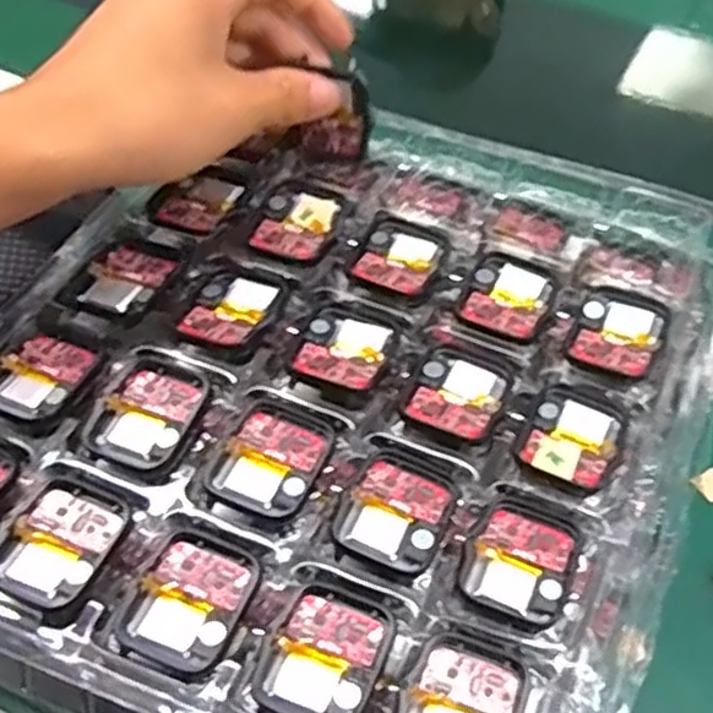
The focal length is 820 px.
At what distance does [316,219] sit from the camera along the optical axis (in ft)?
1.237

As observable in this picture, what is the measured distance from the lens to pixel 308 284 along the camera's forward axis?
0.357 meters

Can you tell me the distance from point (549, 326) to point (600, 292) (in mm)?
28

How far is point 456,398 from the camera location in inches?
12.52

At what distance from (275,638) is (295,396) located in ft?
0.309

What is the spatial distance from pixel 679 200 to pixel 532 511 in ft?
0.579

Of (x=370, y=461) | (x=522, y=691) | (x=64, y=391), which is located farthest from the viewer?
(x=64, y=391)

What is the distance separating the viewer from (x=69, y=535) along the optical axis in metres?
0.291

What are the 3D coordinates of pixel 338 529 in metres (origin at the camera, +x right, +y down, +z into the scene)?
(-0.005, 0.062, 0.287)

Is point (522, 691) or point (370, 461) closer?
point (522, 691)

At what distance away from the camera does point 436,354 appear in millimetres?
331

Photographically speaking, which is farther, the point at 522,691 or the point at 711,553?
the point at 711,553

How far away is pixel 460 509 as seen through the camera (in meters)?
0.291

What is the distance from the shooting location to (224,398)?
32.1cm

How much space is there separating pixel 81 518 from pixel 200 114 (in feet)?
0.534

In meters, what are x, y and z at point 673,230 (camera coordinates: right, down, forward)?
(0.148, -0.057, 0.372)

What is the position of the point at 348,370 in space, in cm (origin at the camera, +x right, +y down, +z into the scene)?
(-0.1, 0.7, 32.2)

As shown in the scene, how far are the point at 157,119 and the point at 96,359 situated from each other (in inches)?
3.73

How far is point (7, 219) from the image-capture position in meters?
0.334

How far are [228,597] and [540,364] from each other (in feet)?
0.488

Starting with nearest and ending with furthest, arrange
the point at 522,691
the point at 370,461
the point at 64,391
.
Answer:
1. the point at 522,691
2. the point at 370,461
3. the point at 64,391

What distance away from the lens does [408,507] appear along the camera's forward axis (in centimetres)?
29.2
